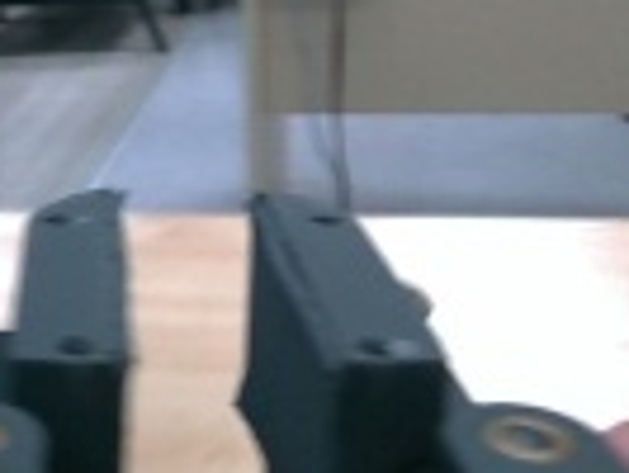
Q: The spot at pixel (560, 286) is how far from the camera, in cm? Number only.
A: 43.3
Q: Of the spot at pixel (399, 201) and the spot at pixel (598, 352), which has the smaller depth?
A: spot at pixel (598, 352)
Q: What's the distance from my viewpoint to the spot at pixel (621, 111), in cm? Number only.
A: 163.1
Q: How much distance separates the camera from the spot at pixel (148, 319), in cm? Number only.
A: 40.3
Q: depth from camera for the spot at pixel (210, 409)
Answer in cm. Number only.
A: 34.9
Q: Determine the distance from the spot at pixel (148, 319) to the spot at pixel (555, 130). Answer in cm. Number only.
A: 227.5
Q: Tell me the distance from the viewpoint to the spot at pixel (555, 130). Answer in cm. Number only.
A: 257.6
